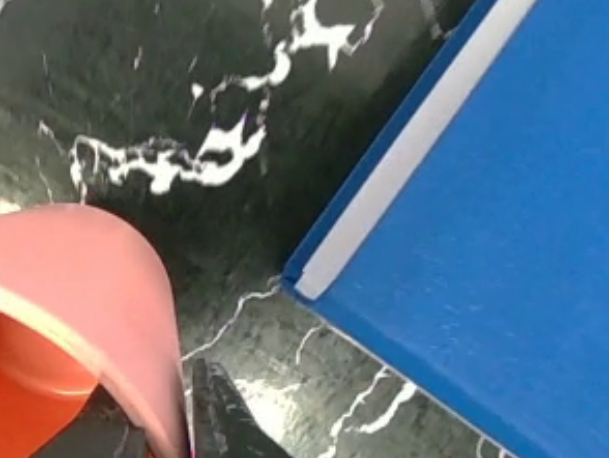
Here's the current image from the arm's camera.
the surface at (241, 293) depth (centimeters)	27.5
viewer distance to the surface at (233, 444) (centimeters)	9.6
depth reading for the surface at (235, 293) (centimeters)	27.4
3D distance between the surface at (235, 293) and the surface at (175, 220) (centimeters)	3.2
